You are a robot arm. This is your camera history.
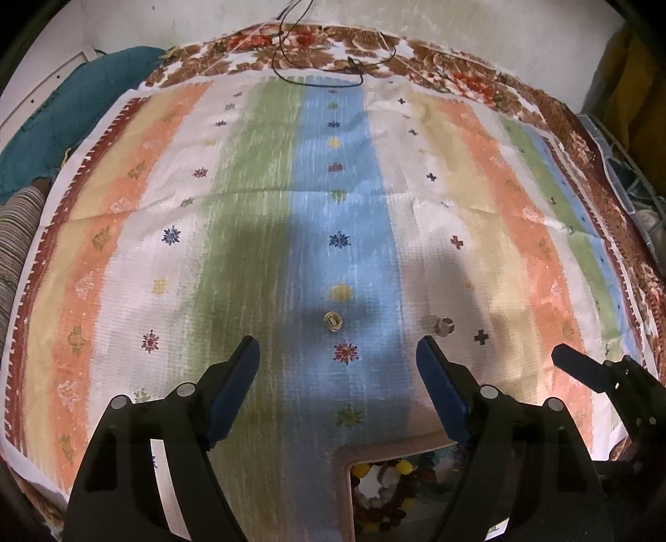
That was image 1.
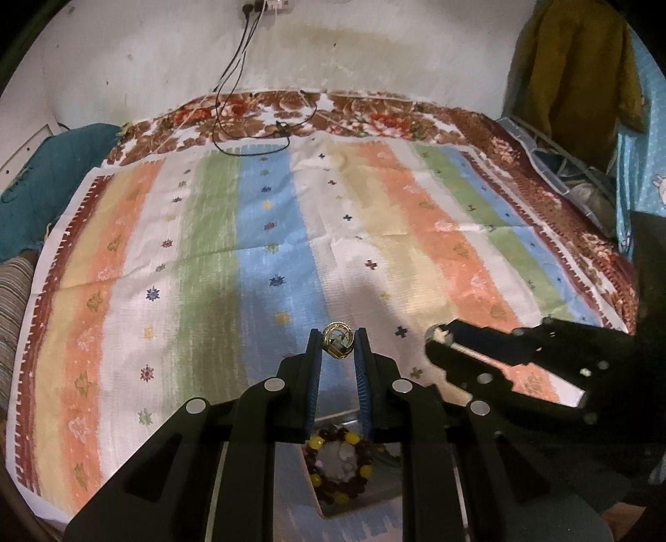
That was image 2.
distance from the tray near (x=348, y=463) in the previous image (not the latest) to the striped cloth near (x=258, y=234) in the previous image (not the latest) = 0.225 meters.
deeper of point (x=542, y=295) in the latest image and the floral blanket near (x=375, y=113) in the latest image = The floral blanket near (x=375, y=113) in the latest image.
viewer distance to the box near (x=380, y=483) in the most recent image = 0.198 meters.
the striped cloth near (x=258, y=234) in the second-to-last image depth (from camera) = 0.258 meters.
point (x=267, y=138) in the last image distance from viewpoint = 0.625 meters.
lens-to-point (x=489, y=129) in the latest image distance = 0.849 meters.
